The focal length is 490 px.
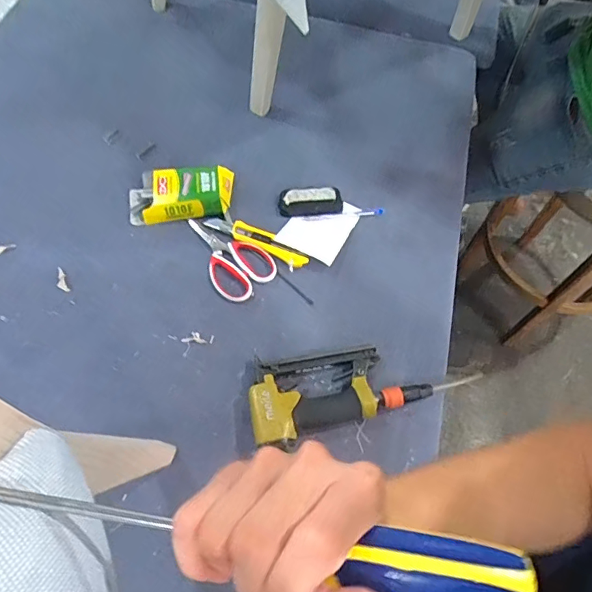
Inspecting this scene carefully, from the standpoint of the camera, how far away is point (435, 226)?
2.853 feet

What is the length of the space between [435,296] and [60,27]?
3.098 ft

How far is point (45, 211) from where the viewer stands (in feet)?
2.731

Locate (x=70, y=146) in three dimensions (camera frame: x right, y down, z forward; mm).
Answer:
(-417, -277, 903)

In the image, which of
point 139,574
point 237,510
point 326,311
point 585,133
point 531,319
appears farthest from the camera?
point 531,319

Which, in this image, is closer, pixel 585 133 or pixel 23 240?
pixel 23 240

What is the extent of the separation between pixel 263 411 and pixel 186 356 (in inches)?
5.99

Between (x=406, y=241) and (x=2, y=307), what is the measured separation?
2.167 feet

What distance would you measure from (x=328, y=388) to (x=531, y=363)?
116.2 cm

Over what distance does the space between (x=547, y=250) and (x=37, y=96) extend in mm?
1732

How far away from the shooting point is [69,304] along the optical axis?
29.55 inches

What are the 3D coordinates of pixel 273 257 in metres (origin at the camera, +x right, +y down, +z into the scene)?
(-0.037, -0.062, 0.801)

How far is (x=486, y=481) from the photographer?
1.076 ft

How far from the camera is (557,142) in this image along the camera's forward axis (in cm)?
94.9

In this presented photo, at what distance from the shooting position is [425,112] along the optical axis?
1.058 metres

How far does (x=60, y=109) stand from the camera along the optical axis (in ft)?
3.112

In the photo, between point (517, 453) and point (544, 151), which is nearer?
point (517, 453)

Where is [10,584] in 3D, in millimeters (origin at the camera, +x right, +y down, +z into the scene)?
(-114, 116, 196)

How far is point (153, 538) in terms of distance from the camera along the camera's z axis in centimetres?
60.5

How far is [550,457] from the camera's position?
0.341m

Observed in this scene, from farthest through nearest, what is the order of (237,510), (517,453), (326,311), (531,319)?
(531,319) > (326,311) > (517,453) > (237,510)

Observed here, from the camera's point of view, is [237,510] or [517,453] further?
[517,453]

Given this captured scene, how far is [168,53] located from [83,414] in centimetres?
75.5
